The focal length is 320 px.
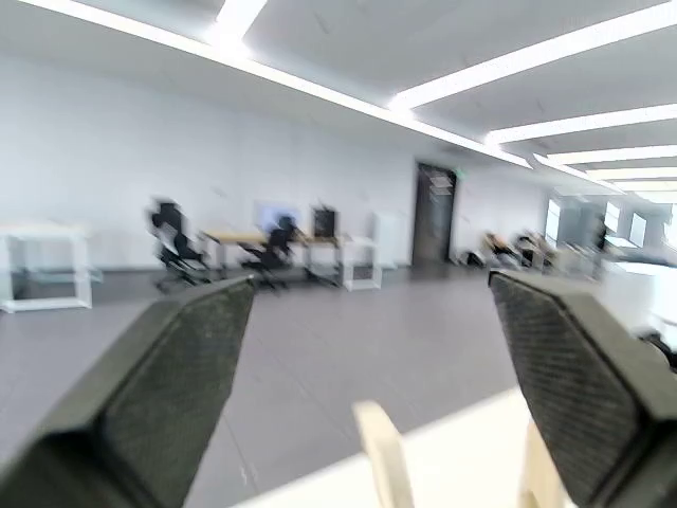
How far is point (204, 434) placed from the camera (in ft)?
0.232

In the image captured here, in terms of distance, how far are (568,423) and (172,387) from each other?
0.079 metres

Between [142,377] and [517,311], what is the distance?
0.267ft

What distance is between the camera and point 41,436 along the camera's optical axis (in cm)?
4.2

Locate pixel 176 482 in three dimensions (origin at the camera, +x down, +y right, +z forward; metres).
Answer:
(0.041, -0.034, 0.061)

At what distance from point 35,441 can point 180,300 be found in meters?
0.031

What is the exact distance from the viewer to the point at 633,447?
0.052 m

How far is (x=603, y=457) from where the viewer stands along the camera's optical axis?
57 millimetres

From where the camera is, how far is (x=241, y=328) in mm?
89

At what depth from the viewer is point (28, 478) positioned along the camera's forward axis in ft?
0.133

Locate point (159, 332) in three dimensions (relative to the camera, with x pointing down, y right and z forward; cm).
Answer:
(1.2, -3.7, 6.0)

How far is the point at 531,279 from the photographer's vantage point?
79mm

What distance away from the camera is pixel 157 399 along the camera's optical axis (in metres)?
0.057

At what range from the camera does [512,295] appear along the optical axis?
0.082 meters

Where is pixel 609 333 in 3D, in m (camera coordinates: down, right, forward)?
(0.012, 0.049, 0.062)

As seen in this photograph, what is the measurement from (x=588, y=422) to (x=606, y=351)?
15mm

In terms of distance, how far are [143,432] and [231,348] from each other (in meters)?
0.029
